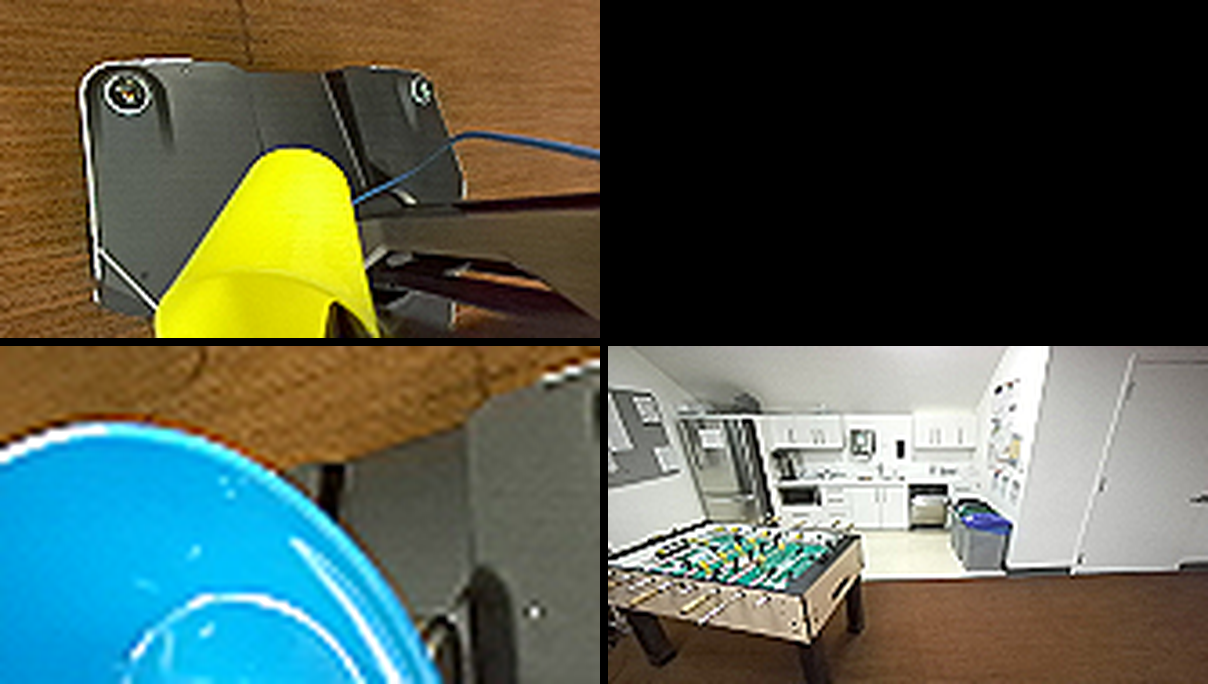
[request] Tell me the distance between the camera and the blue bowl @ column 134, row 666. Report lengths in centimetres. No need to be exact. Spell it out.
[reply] Twenty-one centimetres
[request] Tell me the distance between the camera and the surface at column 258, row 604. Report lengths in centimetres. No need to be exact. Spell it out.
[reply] Twenty centimetres
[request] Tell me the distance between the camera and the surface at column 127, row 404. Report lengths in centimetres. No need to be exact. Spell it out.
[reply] One hundred nineteen centimetres
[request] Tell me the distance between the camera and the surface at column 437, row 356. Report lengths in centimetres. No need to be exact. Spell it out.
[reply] Eighty-five centimetres
